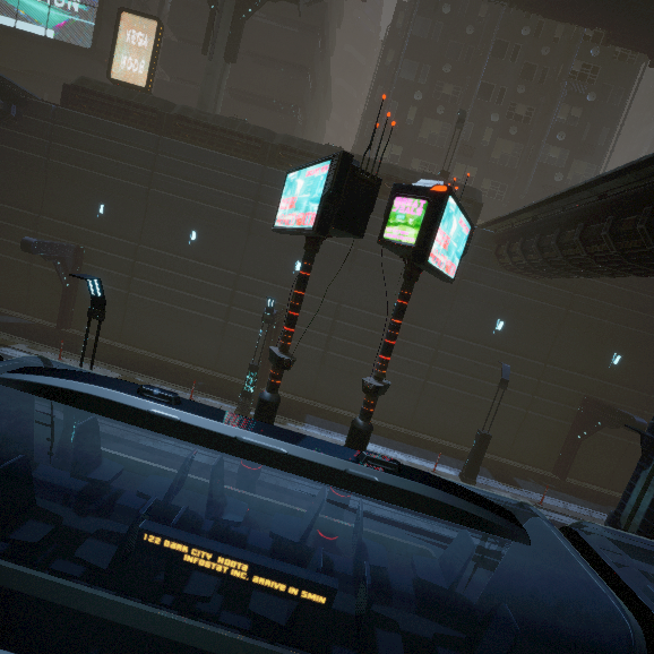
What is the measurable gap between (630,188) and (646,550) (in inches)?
365

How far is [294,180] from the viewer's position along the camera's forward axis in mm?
8522

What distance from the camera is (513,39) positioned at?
27553mm

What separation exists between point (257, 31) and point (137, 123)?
1561 centimetres

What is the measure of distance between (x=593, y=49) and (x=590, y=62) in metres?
0.85

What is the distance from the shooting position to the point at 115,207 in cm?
2040

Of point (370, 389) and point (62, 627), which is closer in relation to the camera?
point (62, 627)

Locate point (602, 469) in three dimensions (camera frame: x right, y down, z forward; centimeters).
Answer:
(1593, 826, 2131)

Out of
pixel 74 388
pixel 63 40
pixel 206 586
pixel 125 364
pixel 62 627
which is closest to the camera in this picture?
pixel 206 586

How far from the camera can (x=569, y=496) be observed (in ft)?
61.1

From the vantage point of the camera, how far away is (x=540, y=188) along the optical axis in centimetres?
2873

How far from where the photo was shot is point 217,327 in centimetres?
2082

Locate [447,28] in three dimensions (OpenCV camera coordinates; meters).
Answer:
(8.86, -22.04, 27.60)

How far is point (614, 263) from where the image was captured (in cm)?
1219

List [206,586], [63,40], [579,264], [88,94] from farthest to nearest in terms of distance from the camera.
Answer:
[63,40], [88,94], [579,264], [206,586]

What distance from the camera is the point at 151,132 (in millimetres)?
19715

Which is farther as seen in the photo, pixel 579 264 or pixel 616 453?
pixel 616 453

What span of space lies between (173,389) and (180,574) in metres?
14.4

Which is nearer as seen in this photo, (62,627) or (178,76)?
(62,627)

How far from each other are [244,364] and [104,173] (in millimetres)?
13327

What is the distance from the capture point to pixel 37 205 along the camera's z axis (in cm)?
2052

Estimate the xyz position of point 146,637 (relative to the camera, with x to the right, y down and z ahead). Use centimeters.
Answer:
(-265, 454, 511)

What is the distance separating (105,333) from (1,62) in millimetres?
28045
